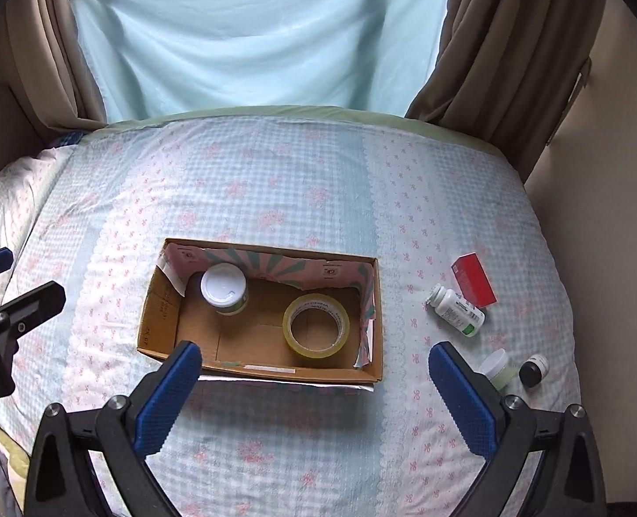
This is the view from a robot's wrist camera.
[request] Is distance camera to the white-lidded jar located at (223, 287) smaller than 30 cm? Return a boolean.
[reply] false
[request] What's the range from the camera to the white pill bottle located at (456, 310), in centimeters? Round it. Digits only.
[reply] 39
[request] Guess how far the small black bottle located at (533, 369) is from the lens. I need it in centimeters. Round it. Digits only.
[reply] 33
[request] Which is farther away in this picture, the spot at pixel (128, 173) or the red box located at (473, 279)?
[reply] spot at pixel (128, 173)
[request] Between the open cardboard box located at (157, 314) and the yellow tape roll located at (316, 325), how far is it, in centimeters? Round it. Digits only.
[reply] 24
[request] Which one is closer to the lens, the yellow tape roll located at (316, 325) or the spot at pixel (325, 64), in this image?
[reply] yellow tape roll located at (316, 325)
